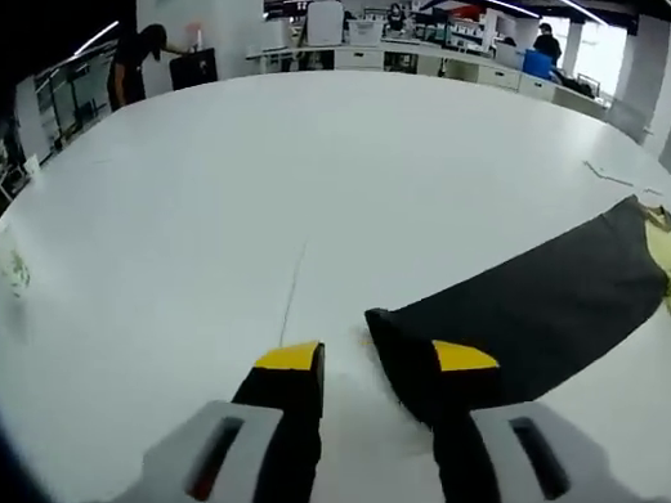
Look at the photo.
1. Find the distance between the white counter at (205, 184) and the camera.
27.6 cm
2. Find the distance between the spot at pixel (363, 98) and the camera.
48.6 cm
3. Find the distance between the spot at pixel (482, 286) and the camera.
16.5 cm
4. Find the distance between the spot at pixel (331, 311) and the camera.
16.4 cm
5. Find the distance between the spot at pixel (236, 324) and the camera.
15.9 cm
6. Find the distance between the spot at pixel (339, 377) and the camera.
13.5 cm
